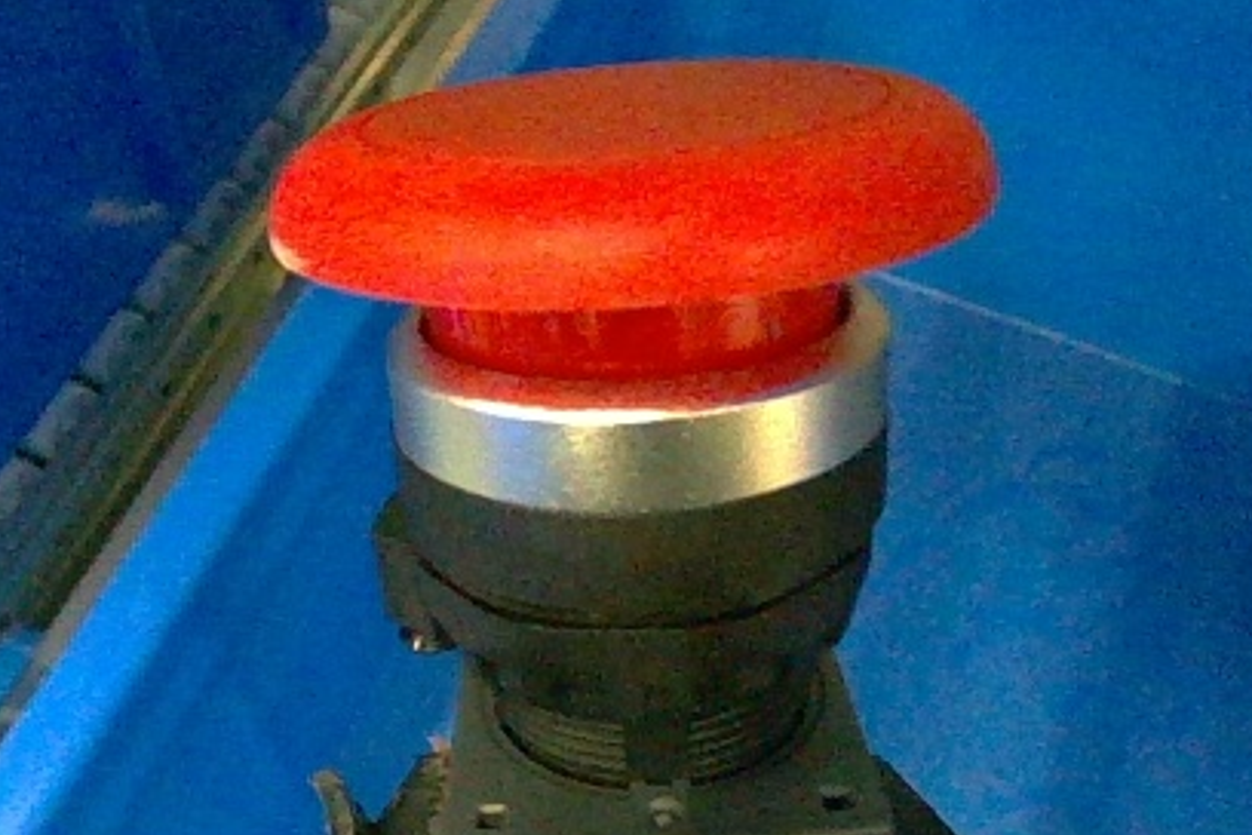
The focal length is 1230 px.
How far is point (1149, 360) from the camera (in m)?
0.45
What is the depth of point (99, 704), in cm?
21.5
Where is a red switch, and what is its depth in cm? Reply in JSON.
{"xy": [627, 219], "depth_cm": 6.1}
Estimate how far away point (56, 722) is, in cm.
21.4
